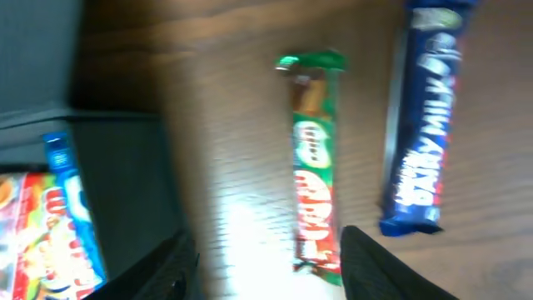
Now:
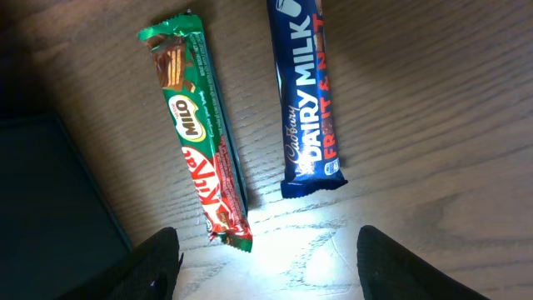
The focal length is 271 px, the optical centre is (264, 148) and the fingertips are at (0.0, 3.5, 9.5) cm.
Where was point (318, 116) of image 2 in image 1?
[439, 164]
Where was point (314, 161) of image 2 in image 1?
[420, 204]
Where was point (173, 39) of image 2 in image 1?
[315, 71]
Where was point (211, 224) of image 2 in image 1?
[306, 251]
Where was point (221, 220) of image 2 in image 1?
[319, 249]
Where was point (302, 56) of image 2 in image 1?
[435, 108]
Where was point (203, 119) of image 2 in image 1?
[331, 148]
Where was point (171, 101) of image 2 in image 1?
[298, 124]
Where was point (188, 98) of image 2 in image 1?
[320, 126]
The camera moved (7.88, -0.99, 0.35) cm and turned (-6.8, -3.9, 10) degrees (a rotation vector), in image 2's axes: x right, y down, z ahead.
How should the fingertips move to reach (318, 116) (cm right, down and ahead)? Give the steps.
In image 1: (439, 164)
Lens distortion: small
Without the rotation = (439, 164) rotated by (6.8, 3.9, -10) degrees = (465, 98)
Shift in x = 465 - 318 = 147 px
Pixels from centre = 465 - 264 = 201 px
Depth = (focal length * move right - pixels from centre * move ahead) / shift = (271 * 7.88 - 201 * 0.35) / 147 = (2135.48 - 70.35) / 147 = 2065.13 / 147 = 14.0 cm
Right of the camera = (x - centre x) * depth / focal length = (318 - 264) * 14.0 / 271 = 2.8 cm
Down from the camera = (y - centre y) * depth / focal length = (116 - 148) * 14.0 / 271 = -1.7 cm
Offset = (right, down, depth) - fingertips = (2.8, -1.7, 14.0) - (0.0, 3.5, 9.5) = (2.8, -5.2, 4.5) cm
If I closed now, would that point be between the fingertips? no
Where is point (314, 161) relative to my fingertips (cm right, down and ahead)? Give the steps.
In image 1: (420, 204)
Lens distortion: small
Without the rotation = (420, 204) rotated by (6.8, 3.9, -10) degrees = (448, 143)
Shift in x = 448 - 314 = 134 px
Pixels from centre = 448 - 264 = 184 px
Depth = (focal length * move right - pixels from centre * move ahead) / shift = (271 * 7.88 - 184 * 0.35) / 134 = (2135.48 - 64.4) / 134 = 2071.08 / 134 = 15.5 cm
Right of the camera = (x - centre x) * depth / focal length = (314 - 264) * 15.5 / 271 = 2.9 cm
Down from the camera = (y - centre y) * depth / focal length = (161 - 148) * 15.5 / 271 = 0.7 cm
Offset = (right, down, depth) - fingertips = (2.9, 0.7, 15.5) - (0.0, 3.5, 9.5) = (2.9, -2.8, 6.0) cm
If I closed now, would that point be between the fingertips? no
